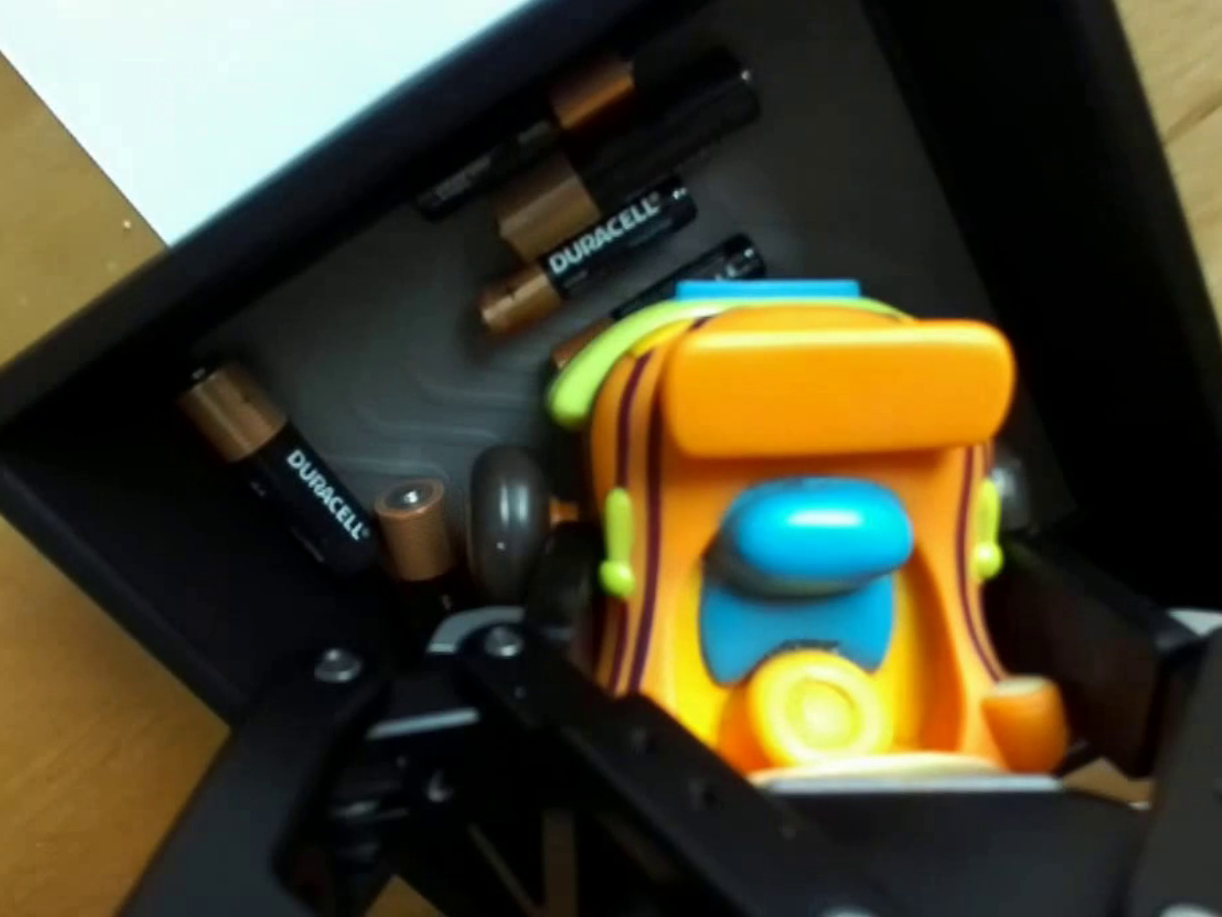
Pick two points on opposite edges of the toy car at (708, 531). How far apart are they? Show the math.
Physical size ≈ 8.4 cm
Edge pixels: (474, 538), (998, 523)
Size in the image = √((998 − 474)² + (538 − 523)²) = 524 px
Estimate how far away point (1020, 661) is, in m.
0.164
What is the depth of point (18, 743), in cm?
22.4
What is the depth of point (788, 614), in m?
0.142
